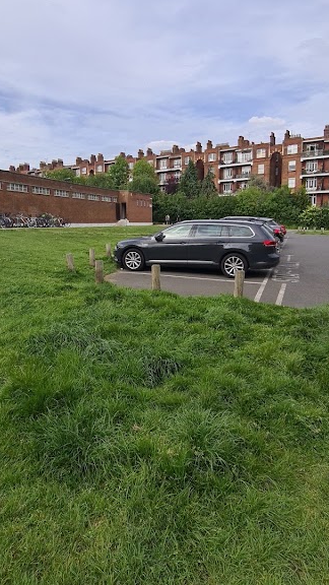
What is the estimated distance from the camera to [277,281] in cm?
984

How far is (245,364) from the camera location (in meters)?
4.24

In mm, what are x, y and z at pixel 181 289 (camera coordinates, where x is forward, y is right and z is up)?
(8356, 348, 77)

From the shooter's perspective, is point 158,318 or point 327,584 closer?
point 327,584

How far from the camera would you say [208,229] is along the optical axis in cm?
1040

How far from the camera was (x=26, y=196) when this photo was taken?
1697 inches

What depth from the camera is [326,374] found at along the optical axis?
416 centimetres

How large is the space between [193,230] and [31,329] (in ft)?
20.6

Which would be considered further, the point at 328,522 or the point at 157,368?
the point at 157,368

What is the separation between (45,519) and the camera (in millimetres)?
2425

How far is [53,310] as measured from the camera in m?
6.15

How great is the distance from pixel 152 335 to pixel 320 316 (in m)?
2.49

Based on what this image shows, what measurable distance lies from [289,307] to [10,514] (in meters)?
5.20

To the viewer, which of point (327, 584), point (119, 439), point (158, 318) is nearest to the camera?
point (327, 584)

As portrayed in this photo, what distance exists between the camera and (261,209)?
53.9 meters

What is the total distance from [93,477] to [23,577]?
0.74 meters

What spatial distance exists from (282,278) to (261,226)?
1476 mm

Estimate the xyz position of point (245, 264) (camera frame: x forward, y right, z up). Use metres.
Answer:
(9.94, 2.01, 0.73)

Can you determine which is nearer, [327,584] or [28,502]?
[327,584]

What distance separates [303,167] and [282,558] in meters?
77.1

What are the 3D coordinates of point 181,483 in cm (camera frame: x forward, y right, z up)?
(269, 11, -123)

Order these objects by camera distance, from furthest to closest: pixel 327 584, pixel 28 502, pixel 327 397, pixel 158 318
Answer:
pixel 158 318
pixel 327 397
pixel 28 502
pixel 327 584

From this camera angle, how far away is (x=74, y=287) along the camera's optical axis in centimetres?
773
